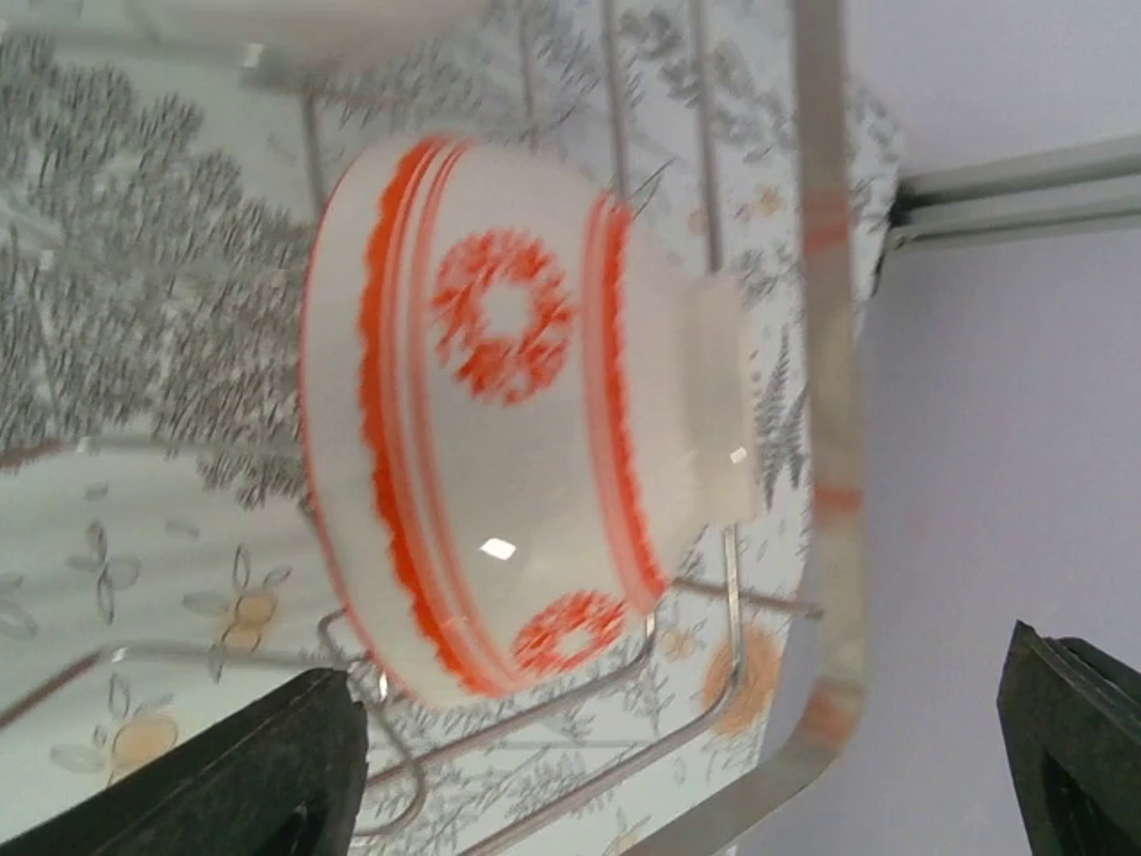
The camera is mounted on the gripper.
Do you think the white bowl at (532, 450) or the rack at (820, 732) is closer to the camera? the white bowl
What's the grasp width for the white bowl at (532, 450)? 7.4 cm
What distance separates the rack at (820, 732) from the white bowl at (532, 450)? 11.1 cm
